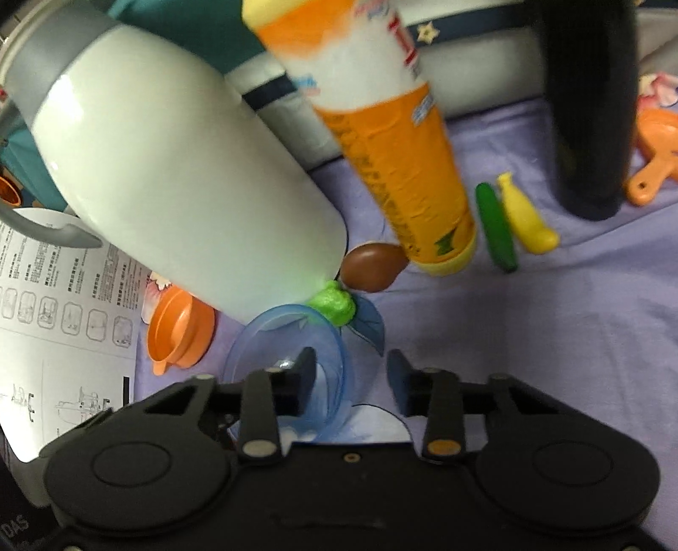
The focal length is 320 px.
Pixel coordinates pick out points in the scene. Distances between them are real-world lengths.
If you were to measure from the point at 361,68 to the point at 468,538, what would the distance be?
13.1 centimetres

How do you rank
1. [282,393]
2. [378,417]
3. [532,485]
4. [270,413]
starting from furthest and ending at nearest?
[378,417], [282,393], [270,413], [532,485]

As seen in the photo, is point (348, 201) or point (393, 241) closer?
point (393, 241)

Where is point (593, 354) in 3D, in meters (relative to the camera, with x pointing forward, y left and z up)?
(0.143, -0.145, -0.045)

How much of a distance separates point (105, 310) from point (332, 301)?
35.8 centimetres

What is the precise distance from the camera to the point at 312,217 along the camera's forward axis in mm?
234

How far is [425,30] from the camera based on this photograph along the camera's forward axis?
0.166 m

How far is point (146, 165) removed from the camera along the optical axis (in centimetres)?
13.3

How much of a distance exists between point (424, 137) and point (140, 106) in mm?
144

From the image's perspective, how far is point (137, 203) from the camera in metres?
0.144

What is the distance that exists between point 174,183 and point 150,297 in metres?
0.309

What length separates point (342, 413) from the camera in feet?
0.669

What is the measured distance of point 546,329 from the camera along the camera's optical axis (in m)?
0.165

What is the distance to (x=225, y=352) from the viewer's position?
0.939 ft

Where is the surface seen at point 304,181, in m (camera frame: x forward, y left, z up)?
(0.234, 0.036, 0.076)

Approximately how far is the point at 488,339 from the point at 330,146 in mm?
216

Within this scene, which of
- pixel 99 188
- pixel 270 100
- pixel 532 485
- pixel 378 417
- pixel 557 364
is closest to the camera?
pixel 532 485

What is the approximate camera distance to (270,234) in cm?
20.6

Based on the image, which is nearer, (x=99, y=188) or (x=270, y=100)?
(x=99, y=188)

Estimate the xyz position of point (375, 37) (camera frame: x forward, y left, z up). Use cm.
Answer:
(8.7, -0.9, 8.6)

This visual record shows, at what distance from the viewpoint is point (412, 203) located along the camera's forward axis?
154 millimetres

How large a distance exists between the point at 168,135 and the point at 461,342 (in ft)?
0.689
